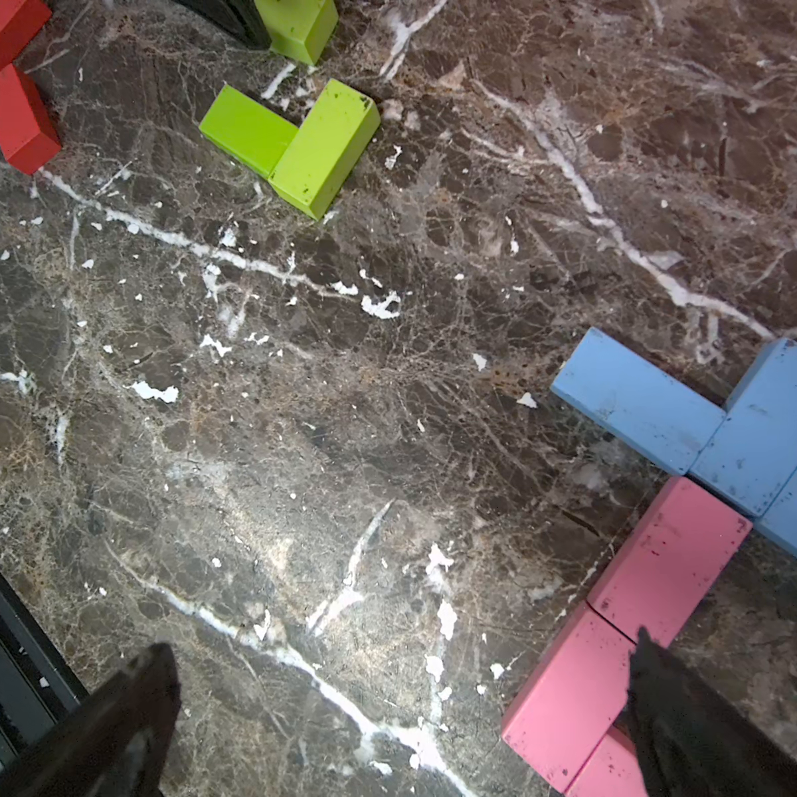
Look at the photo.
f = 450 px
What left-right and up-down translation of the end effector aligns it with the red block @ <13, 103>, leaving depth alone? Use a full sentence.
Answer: In the wrist camera view, aligning the jaws with the red block @ <13, 103> takes a move of 24.9 cm to the left and 12.4 cm up.
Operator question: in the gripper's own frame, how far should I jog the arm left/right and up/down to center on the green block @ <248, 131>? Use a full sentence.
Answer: In the end effector's frame, pointing the fingers straight at the green block @ <248, 131> calls for a shift of 8.4 cm to the left and 10.5 cm up.
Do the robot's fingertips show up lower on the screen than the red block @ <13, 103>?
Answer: Yes.
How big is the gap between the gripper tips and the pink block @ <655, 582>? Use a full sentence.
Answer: Distance from the claw tips to the pink block @ <655, 582> is estimated at 12.6 cm.
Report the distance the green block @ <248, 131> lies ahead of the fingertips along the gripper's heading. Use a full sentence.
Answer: The forward distance from the fingertips along the tool axis to the green block @ <248, 131> is 21.6 cm.
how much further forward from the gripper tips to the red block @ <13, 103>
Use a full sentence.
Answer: The axial distance from the jaws to the red block @ <13, 103> is 27.3 cm.
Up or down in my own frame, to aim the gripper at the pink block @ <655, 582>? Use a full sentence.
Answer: To aim directly at the pink block @ <655, 582>, the end effector must shift, in its own frame, down.
